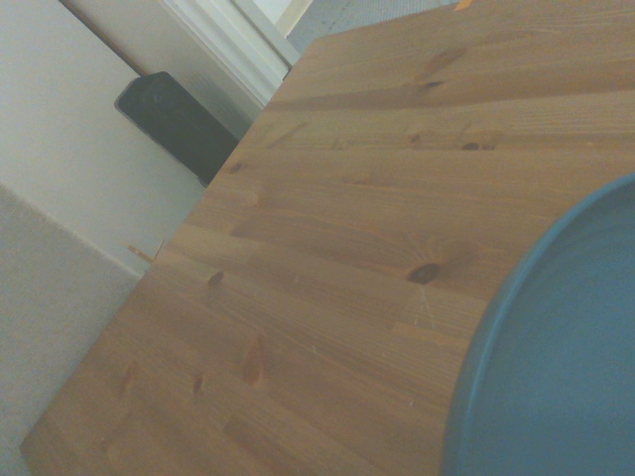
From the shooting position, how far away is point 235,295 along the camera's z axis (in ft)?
2.169

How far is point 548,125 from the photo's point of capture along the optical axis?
0.509 metres

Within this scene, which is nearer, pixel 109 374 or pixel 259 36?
pixel 109 374

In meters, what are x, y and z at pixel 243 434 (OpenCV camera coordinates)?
(-0.064, 0.169, 0.513)

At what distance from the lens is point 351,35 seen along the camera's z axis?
0.915m

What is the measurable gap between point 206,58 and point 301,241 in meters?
1.590

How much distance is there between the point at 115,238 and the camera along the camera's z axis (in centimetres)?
230.5

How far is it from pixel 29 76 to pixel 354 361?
2.093m

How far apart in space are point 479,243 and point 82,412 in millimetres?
511

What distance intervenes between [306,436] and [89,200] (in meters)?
2.004

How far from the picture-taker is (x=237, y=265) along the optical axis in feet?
2.297

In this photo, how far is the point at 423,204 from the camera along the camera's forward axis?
1.808 ft

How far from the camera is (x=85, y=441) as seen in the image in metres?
0.668

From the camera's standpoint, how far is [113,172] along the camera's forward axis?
231.7 centimetres

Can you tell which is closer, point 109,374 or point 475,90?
point 475,90

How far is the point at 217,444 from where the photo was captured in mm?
525

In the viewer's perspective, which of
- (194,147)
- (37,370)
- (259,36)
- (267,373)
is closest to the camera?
(267,373)

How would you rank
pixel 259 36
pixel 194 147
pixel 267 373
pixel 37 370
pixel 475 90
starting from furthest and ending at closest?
pixel 194 147
pixel 259 36
pixel 37 370
pixel 475 90
pixel 267 373

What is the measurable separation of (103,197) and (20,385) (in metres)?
1.609

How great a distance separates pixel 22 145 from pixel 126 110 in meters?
0.381

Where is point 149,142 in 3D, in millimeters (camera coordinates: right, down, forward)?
(-680, -377, 2423)

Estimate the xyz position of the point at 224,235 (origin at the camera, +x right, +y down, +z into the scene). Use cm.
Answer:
(-12.1, -0.1, 77.0)

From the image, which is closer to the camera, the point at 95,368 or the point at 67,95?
the point at 95,368
